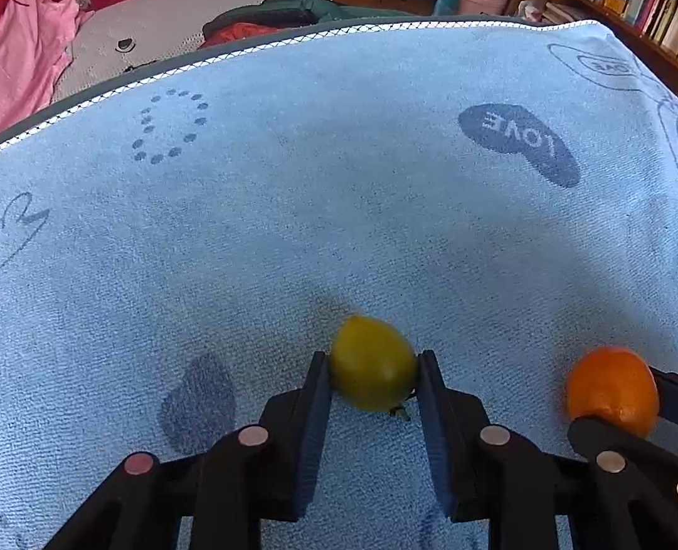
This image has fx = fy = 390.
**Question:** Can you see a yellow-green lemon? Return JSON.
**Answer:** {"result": true}

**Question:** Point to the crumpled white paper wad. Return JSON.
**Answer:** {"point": null}

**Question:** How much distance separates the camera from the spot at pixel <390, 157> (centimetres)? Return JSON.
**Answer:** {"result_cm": 18.8}

